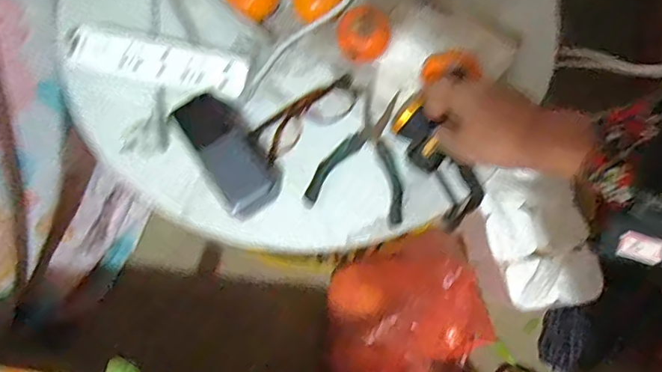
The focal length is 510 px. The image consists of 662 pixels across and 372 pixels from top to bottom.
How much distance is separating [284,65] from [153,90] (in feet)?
0.48

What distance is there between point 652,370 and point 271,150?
30.32 inches

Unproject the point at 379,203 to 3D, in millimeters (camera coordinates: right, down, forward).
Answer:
(52, 18, 549)

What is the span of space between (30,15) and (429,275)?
0.79 metres

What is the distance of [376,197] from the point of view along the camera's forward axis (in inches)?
21.65

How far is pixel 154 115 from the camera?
0.55 metres

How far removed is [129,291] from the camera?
953mm

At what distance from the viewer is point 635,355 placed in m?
0.88

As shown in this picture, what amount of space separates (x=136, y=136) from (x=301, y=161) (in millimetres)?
179

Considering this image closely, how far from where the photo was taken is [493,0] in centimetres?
63.1

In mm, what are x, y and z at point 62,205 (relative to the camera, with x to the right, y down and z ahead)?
(-436, 32, 831)

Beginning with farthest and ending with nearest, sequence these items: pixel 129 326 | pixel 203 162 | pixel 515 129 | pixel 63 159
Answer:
pixel 129 326 > pixel 63 159 > pixel 203 162 > pixel 515 129

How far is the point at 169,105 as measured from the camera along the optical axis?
21.49 inches

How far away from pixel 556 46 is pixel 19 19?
2.245ft

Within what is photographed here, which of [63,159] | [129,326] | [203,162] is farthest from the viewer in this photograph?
[129,326]

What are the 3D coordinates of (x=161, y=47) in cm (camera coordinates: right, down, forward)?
(-18.4, -15.0, 55.3)

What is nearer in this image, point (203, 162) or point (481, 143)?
point (481, 143)

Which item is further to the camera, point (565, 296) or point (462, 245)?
point (462, 245)

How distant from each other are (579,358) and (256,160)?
0.72 m

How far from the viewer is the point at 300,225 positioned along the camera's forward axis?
0.55m

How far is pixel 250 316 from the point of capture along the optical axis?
102.6cm

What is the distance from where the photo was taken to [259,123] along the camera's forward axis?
1.851 ft

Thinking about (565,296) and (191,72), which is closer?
(191,72)
